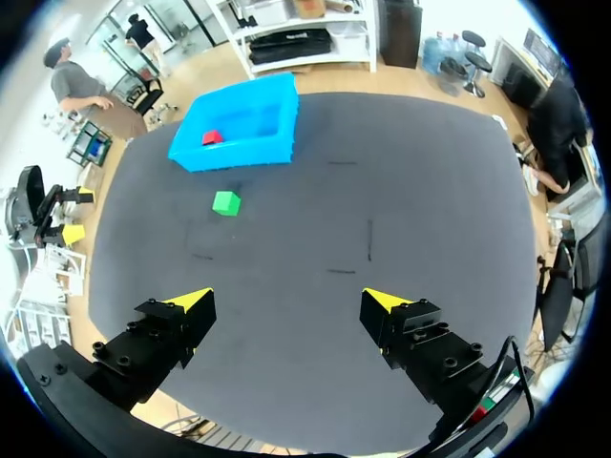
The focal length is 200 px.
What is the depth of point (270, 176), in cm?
32.2
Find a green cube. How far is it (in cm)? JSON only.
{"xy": [225, 204], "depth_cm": 29.3}
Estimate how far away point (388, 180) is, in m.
0.273
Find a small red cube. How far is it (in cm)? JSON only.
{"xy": [213, 137], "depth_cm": 33.9}
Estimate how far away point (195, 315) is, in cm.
7.9
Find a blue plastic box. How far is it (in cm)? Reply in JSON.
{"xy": [253, 114], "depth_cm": 37.4}
